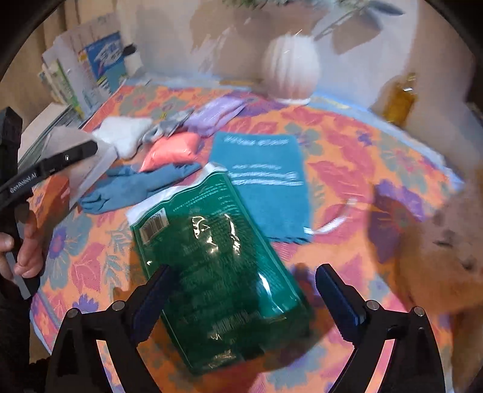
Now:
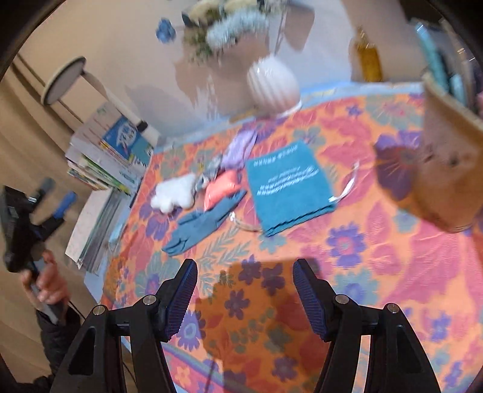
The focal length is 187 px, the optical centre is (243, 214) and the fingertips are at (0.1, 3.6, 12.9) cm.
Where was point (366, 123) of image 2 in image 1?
[373, 158]
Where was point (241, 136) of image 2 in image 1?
[225, 100]
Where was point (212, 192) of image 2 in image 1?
[160, 150]
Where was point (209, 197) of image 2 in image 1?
[152, 156]
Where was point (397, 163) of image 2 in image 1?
[391, 219]
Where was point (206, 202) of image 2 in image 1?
[147, 160]
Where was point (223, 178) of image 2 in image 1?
[180, 138]
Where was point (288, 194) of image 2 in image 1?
[252, 195]
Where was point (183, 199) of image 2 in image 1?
[125, 145]
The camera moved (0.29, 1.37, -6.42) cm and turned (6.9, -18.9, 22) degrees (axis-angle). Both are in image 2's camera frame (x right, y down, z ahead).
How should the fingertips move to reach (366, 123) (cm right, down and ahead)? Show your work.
Match in image 1: (373, 158)
Lens distortion: too large to triangulate
Estimated depth ≈ 20.4 cm
Right of the camera ≈ 17.9 cm
Down from the camera ≈ -13.2 cm
Offset = (right, down, depth) − fingertips = (17.9, -13.2, 20.4) − (0.1, 3.6, 12.9) = (17.8, -16.8, 7.5) cm
Between the fingers? no
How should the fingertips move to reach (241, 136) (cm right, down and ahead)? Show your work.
Match in image 1: (225, 100)
Lens distortion: too large to triangulate
Estimated depth ≈ 30.8 cm
Right of the camera ≈ -0.4 cm
Down from the camera ≈ -13.7 cm
Offset = (right, down, depth) − fingertips = (-0.4, -13.7, 30.8) − (0.1, 3.6, 12.9) = (-0.5, -17.3, 17.9) cm
Between the fingers? no
